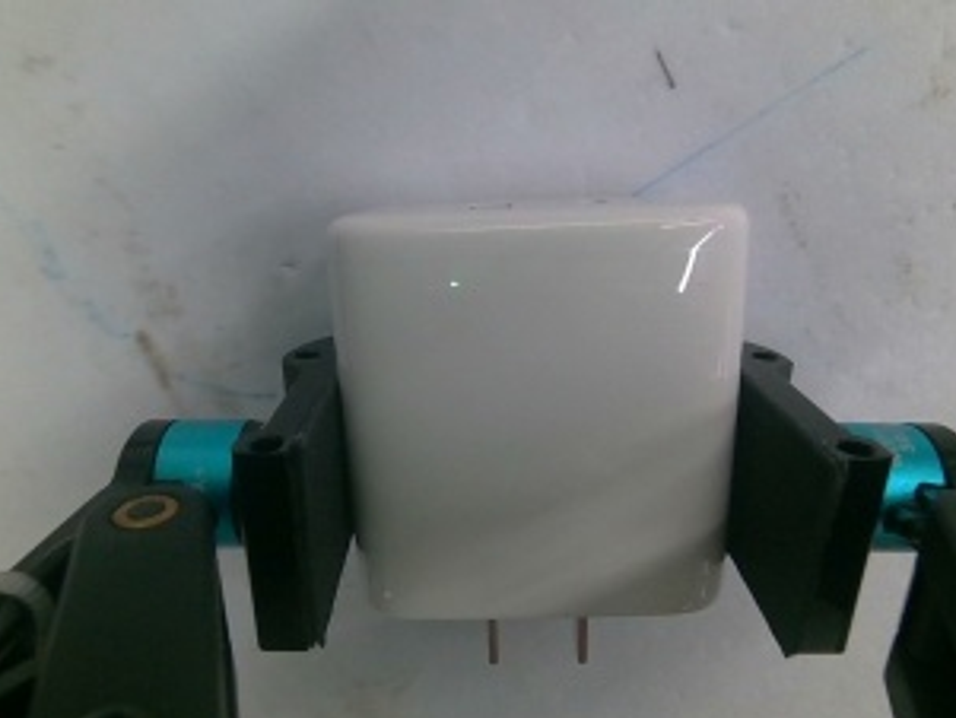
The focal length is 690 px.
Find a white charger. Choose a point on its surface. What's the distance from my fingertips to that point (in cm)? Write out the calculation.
Where the fingertips would meet: at (526, 427), depth ≈ 11.4 cm
White charger: at (538, 319), depth ≈ 6.7 cm
Forward = object depth − fingertip depth = 6.7 − 11.4 = -4.7 cm
Right of the fingertips ≈ -0.3 cm
Down from the fingertips ≈ -1.3 cm
Distance = √(forward² + right² + down²) = √((-4.7)² + (-0.3)² + (-1.3)²) = 4.9 cm
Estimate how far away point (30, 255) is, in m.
0.10
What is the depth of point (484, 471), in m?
0.07
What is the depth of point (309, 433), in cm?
6.7
